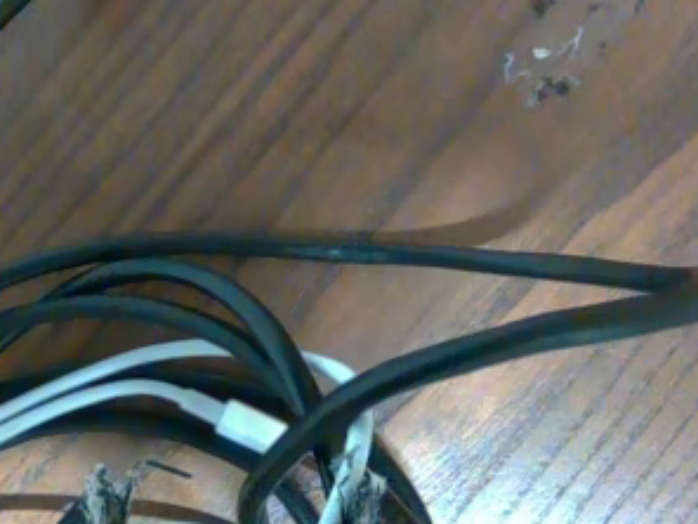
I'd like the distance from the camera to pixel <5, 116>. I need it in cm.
15.4 cm.
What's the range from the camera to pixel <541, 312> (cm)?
15.9 cm.
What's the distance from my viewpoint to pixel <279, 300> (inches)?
6.1 in.
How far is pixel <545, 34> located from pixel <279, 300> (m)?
0.075 m.
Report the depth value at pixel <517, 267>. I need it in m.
0.157 m.
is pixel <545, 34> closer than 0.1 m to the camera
No.
